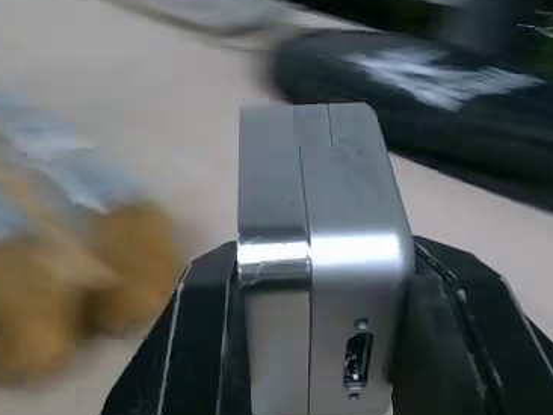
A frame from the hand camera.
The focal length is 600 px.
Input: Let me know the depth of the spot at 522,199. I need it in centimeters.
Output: Depth: 36.7 cm.
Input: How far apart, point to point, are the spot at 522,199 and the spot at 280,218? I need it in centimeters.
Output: I get 32.1 cm.
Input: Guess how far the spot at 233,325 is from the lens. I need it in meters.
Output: Close to 0.070 m.
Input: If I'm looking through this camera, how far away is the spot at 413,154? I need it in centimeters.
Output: Somewhere near 41.4 cm.
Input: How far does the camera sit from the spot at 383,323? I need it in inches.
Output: 3.2 in, roughly.
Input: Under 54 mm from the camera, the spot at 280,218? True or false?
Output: False
